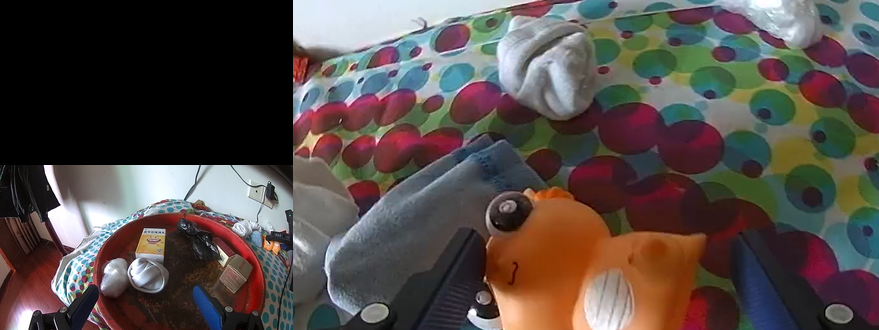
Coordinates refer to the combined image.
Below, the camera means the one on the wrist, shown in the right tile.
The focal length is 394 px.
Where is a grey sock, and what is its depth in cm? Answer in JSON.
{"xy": [548, 62], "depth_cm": 17.9}
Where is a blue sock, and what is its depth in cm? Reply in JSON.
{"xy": [420, 215], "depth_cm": 13.1}
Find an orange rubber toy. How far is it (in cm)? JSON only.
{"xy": [587, 278], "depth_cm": 10.3}
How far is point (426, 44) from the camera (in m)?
0.259
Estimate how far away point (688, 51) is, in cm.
22.1
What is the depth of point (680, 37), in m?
0.229
